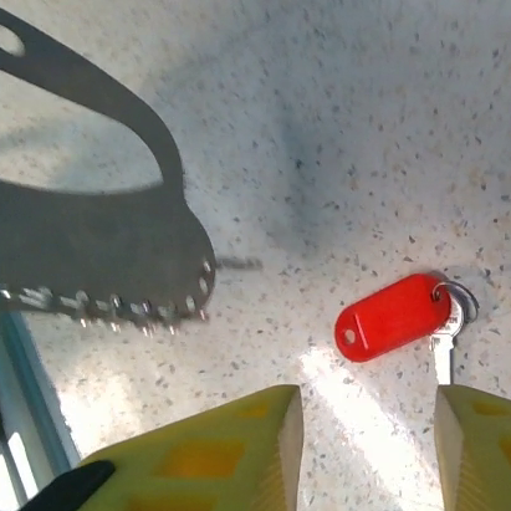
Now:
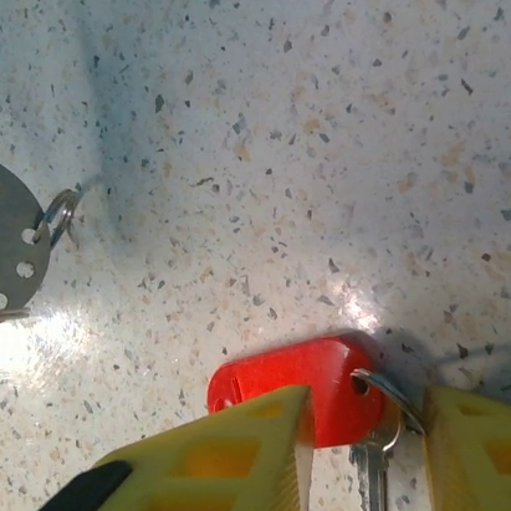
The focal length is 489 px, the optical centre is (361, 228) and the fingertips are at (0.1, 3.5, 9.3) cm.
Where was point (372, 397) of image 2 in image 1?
[441, 303]
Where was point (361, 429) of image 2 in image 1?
[436, 324]
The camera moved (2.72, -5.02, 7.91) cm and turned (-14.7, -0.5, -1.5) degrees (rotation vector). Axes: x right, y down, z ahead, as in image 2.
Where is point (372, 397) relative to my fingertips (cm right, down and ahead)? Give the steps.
In image 1: (441, 303)
Lens distortion: small
Without the rotation = (441, 303) rotated by (14.7, 0.5, 1.5) degrees = (445, 179)
Parallax in y = 179 - 397 = -218 px
Pixels from centre = 179 - 228 = -49 px
Depth = (focal length * move down - pixels from centre * move ahead) / parallax = (489 * (-5.02) - (-49) * 7.91) / (-218) = (-2454.78 - (-387.59)) / (-218) = -2067.19 / (-218) = 9.5 cm
Right of the camera = (x - centre x) * depth / focal length = (372 - 361) * 9.5 / 489 = 0.2 cm
Down from the camera = (y - centre y) * depth / focal length = (397 - 228) * 9.5 / 489 = 3.3 cm
Offset = (right, down, depth) - fingertips = (0.2, 3.3, 9.5) - (0.1, 3.5, 9.3) = (0.1, -0.2, 0.2) cm
Between the fingers? yes
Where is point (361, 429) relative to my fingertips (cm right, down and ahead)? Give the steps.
In image 1: (436, 324)
Lens distortion: small
Without the rotation = (436, 324) rotated by (14.7, 0.5, 1.5) degrees = (438, 199)
Parallax in y = 199 - 429 = -230 px
Pixels from centre = 199 - 228 = -29 px
Depth = (focal length * move down - pixels from centre * move ahead) / parallax = (489 * (-5.02) - (-29) * 7.91) / (-230) = (-2454.78 - (-229.39)) / (-230) = -2225.39 / (-230) = 9.7 cm
Right of the camera = (x - centre x) * depth / focal length = (361 - 361) * 9.7 / 489 = 0.0 cm
Down from the camera = (y - centre y) * depth / focal length = (429 - 228) * 9.7 / 489 = 4.0 cm
Offset = (right, down, depth) - fingertips = (0.0, 4.0, 9.7) - (0.1, 3.5, 9.3) = (-0.1, 0.5, 0.4) cm
Between the fingers? yes
